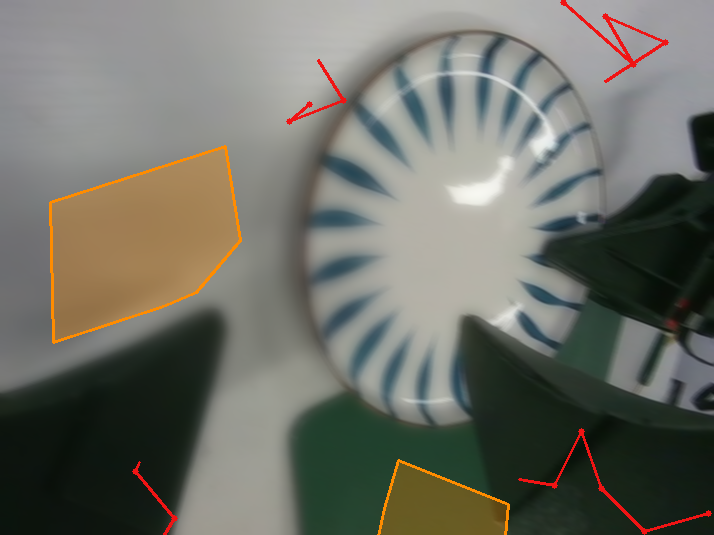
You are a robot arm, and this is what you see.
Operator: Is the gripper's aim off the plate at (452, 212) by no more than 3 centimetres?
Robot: Nope
